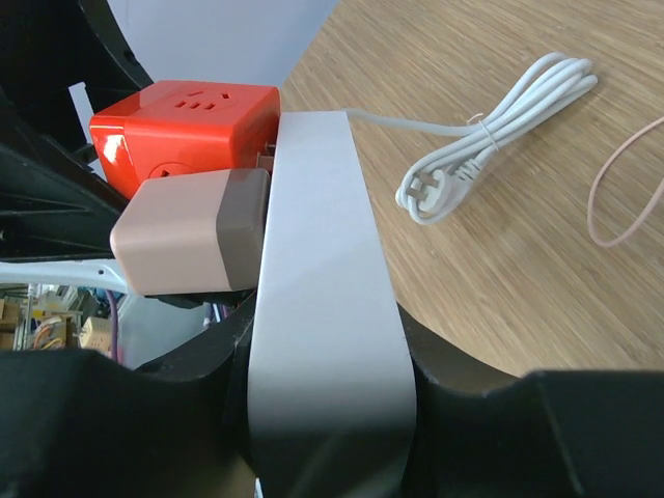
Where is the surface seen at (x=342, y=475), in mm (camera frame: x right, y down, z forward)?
(2, 44, 77)

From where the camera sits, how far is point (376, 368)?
74 mm

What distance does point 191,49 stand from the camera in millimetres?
619

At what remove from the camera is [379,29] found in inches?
19.83

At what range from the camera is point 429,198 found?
0.34 metres

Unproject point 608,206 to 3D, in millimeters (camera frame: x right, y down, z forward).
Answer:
(193, -29, 283)

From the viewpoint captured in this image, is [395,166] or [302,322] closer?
[302,322]

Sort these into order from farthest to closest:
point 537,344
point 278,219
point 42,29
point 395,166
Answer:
point 395,166, point 537,344, point 42,29, point 278,219

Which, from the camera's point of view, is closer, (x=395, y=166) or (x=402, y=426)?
(x=402, y=426)

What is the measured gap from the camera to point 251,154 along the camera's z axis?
0.16m

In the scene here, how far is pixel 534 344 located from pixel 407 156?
0.729ft

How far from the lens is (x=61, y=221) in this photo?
167 mm

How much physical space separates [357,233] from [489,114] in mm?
281

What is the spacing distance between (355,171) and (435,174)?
212 mm

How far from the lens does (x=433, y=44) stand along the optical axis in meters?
0.43

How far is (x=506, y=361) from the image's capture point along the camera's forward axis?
308 millimetres

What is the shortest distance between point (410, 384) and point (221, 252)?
68 millimetres

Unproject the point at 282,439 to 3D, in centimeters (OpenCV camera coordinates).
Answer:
(-0.9, 3.3, 7.0)

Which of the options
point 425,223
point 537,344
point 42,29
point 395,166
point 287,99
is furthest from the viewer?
point 287,99

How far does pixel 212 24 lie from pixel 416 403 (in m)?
0.67

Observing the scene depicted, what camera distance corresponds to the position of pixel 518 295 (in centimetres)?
31.3

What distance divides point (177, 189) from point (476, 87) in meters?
0.34

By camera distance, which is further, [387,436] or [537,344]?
[537,344]
